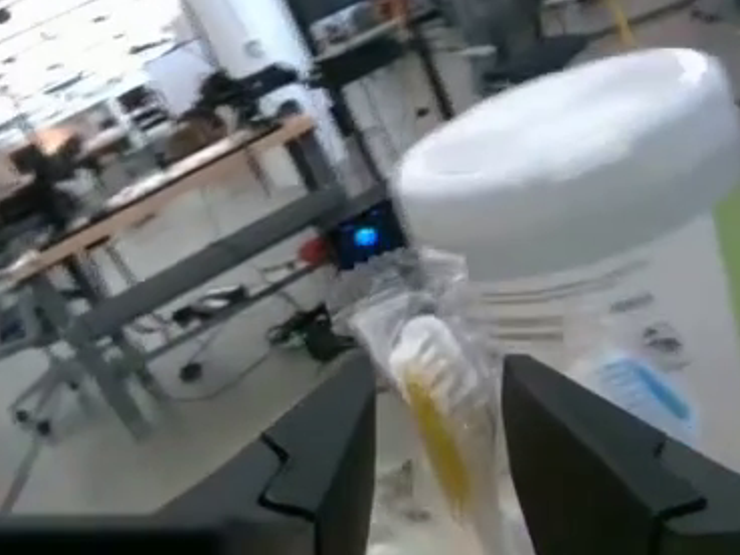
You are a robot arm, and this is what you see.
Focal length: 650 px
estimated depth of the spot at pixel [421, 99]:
125.6 inches
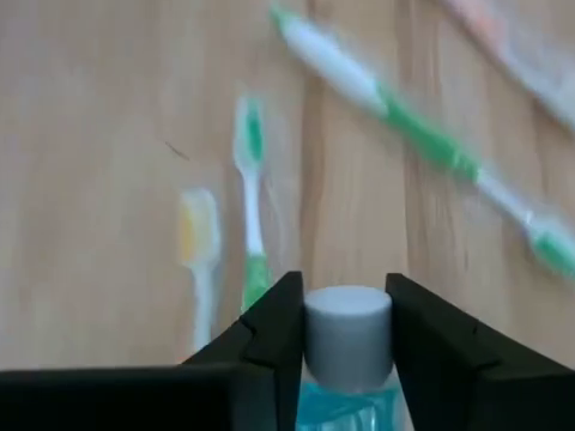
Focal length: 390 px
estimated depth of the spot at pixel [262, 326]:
2.9 inches
